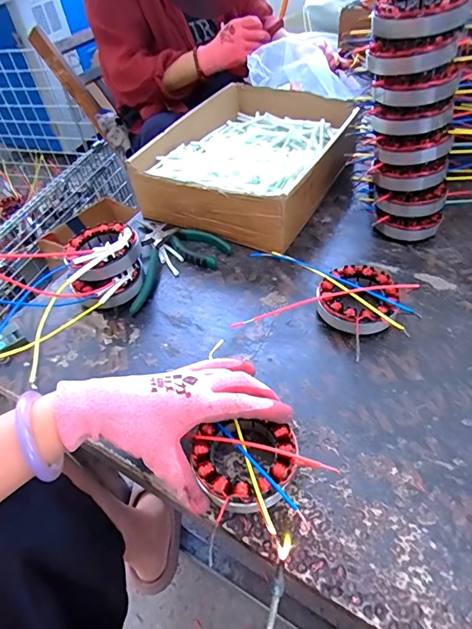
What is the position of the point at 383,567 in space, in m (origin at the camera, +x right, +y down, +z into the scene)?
(0.107, 0.183, 0.300)

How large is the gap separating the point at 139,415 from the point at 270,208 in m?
0.29

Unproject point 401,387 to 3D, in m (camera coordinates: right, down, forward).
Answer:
(0.160, 0.071, 0.403)

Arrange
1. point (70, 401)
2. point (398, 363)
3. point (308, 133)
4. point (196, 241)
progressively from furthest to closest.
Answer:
point (308, 133) > point (196, 241) > point (398, 363) > point (70, 401)

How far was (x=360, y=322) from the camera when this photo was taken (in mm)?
428

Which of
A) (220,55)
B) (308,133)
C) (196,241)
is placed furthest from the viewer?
(220,55)

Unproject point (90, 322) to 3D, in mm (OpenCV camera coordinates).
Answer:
(-173, 9, 494)

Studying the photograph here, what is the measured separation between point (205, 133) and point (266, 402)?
0.51 metres

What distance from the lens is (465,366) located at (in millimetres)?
413

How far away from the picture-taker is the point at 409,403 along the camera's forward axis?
0.39m

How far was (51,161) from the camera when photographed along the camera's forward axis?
55.68 inches

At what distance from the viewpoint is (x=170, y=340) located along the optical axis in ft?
1.52

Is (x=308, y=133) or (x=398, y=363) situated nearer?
(x=398, y=363)

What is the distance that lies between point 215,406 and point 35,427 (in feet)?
0.43

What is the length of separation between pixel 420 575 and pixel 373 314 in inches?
9.07

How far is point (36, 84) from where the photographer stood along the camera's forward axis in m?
1.26

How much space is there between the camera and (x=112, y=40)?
0.88 meters

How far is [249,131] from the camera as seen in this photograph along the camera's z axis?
0.69 metres

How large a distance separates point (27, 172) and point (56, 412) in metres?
1.42

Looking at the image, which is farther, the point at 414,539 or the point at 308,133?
the point at 308,133

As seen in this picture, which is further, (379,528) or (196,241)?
(196,241)

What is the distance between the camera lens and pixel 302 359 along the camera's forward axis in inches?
17.18

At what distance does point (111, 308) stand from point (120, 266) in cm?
5.6
